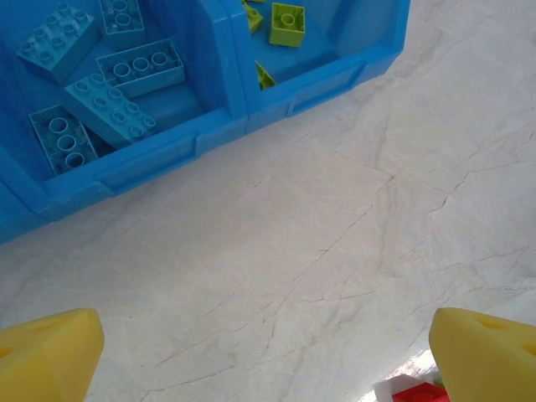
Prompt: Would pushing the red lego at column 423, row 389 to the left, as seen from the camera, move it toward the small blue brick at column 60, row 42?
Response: yes

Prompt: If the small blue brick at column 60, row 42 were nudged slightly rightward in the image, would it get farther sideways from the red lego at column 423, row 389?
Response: no

